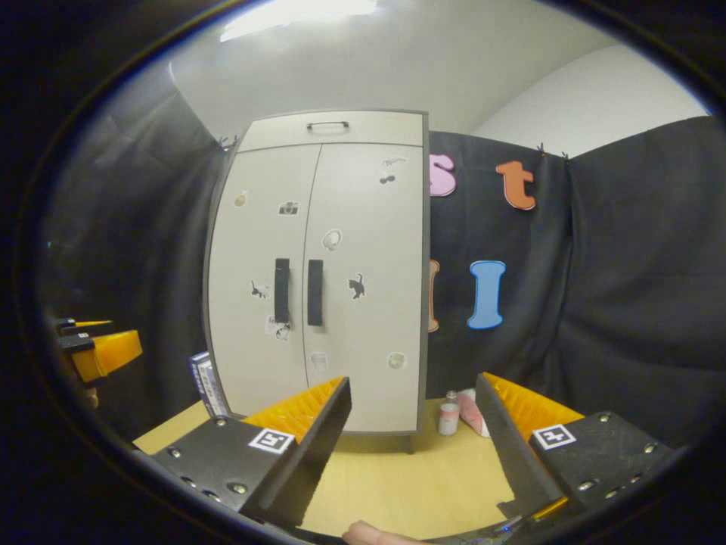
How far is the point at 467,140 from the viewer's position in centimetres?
93.7

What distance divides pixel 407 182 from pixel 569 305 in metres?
0.914

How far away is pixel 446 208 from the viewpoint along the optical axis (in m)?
0.919

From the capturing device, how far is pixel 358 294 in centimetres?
53.3

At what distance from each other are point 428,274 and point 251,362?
0.517 meters

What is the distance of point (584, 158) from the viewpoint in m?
0.687

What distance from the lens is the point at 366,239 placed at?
54.2 cm

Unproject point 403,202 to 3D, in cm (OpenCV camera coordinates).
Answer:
(8.9, -18.5, 53.8)

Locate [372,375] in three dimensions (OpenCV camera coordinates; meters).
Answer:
(0.013, 0.268, 0.517)

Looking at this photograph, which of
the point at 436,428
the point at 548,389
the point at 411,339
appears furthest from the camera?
the point at 548,389

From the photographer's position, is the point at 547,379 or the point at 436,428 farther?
the point at 547,379

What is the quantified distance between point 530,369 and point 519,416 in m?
1.113

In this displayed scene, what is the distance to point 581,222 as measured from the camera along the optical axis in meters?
0.738

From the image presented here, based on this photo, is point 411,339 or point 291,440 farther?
point 411,339

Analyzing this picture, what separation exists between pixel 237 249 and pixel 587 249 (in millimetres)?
1275

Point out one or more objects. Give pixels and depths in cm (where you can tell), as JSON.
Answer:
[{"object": "wooden table", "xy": [410, 469]}, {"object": "small bottle", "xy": [448, 416], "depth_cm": 58.0}, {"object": "cabinet", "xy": [319, 272], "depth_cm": 52.0}]

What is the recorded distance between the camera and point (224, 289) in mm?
549

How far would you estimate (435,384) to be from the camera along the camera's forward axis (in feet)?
3.092
